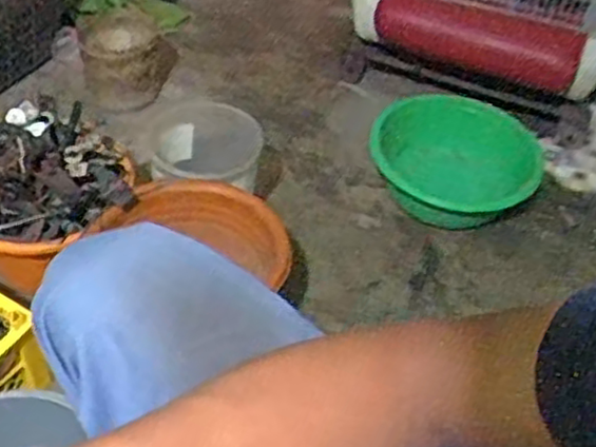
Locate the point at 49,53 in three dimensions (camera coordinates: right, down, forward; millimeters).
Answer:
(-475, -325, 1405)

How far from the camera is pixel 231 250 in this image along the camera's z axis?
3.458 feet

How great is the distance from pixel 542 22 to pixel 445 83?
207 millimetres

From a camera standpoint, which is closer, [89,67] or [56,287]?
[56,287]

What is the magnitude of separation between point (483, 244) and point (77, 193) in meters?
0.628

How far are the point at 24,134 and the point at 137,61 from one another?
0.468 metres

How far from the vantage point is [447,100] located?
1.316 m

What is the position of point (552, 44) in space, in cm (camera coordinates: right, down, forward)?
(46.2, -32.5, 137.0)

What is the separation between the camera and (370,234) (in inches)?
47.29

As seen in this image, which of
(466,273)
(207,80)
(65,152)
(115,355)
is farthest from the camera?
(207,80)

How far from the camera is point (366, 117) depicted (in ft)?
4.902

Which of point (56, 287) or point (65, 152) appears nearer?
point (56, 287)

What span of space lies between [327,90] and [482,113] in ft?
1.109

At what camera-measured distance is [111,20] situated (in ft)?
4.383

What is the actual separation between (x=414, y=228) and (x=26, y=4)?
31.18 inches

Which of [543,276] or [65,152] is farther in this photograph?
[543,276]

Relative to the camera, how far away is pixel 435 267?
1157 millimetres

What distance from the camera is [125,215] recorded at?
0.974 metres

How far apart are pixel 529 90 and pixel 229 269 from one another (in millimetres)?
1069

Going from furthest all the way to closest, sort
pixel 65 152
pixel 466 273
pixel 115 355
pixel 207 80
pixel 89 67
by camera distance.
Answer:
pixel 207 80
pixel 89 67
pixel 466 273
pixel 65 152
pixel 115 355

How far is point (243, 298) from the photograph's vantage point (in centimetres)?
50.0

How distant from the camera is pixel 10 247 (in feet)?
3.029

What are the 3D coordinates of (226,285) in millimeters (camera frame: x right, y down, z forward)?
(-48, 41, 499)
